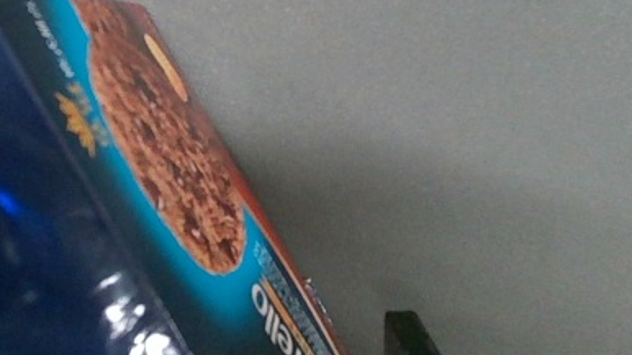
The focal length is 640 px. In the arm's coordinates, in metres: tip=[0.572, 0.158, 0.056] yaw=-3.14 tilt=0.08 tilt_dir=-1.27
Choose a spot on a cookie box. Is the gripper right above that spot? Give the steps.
Cookie box: pixel (0, 190)
Where the gripper would land: (193, 313)
Offset right in the picture ≈ -0.021 m
Offset up in the picture ≈ 0.047 m
Picture right, in the arm's axes = (cos(yaw), sin(yaw)) = (cos(-3.14), sin(-3.14)) = (-1.000, -0.002)
Picture up, in the arm's axes = (-sin(yaw), cos(yaw)) = (0.002, -1.000)
Move = offset right × picture right + offset up × picture up = -0.021 × (-1.000, -0.002) + 0.047 × (0.002, -1.000) = (0.021, -0.047) m
Target = tip + move = (0.572, 0.158) + (0.021, -0.047) = (0.593, 0.111) m
Length of the move = √(0.021² + (-0.047)²) = 0.051 m
Lined up (within 0.02 m)? 0.051 ≥ 0.02, so no
